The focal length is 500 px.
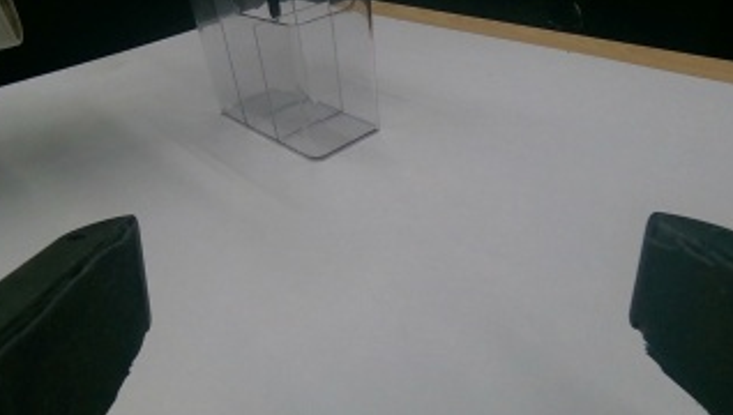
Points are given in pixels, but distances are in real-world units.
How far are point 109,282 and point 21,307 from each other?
0.015 meters

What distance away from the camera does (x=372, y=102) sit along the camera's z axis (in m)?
0.327

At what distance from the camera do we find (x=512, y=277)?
22.4 centimetres

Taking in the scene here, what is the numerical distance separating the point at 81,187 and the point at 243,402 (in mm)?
209

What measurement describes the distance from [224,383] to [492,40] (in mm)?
402

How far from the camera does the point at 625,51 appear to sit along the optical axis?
0.469 metres

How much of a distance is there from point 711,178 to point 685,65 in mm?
211

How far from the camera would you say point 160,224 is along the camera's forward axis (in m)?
0.275

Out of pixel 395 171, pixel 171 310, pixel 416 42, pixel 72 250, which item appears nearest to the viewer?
pixel 72 250

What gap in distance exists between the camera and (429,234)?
252mm

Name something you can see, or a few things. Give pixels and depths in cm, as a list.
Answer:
- box [284,54]: 28.3 cm

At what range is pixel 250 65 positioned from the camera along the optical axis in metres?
0.319

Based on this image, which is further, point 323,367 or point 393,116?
point 393,116

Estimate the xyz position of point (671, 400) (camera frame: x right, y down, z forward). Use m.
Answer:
(0.101, 0.064, 0.171)

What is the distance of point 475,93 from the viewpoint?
38.0cm

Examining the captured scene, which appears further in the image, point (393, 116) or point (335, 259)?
point (393, 116)

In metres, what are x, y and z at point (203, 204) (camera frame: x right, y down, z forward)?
(-0.095, -0.002, 0.289)

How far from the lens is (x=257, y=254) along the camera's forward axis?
249mm
